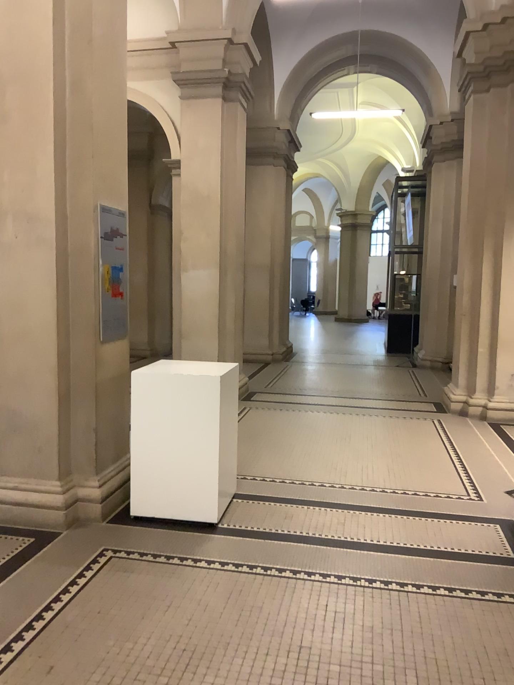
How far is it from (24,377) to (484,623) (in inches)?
118

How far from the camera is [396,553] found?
3365 mm

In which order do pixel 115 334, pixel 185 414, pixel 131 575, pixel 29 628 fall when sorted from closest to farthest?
pixel 29 628 → pixel 131 575 → pixel 185 414 → pixel 115 334

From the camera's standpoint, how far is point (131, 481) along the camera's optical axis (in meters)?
3.81

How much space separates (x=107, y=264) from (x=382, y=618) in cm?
270

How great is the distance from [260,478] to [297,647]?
2108 millimetres

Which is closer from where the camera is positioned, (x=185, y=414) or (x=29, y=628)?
(x=29, y=628)

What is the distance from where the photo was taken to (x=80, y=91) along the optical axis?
11.8ft

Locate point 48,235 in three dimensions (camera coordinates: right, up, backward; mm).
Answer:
(-1316, 630, -3625)

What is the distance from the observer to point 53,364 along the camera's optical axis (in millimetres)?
3697

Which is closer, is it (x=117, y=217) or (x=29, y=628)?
(x=29, y=628)

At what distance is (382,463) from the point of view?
493 centimetres

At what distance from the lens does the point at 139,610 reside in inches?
107

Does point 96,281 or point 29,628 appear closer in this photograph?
point 29,628

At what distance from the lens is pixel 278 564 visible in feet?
10.5

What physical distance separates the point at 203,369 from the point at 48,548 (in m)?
1.40

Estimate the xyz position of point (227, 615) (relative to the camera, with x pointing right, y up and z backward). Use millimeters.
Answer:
(-134, -1325, -2703)

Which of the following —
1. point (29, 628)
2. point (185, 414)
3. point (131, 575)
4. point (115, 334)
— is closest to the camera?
point (29, 628)

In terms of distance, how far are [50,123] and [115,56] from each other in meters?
0.63

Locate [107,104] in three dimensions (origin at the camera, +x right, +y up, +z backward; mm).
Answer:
(-971, 1505, -3734)

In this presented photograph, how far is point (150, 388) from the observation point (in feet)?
12.2

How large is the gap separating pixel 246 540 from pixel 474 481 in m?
2.06

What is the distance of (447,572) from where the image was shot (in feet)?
10.3
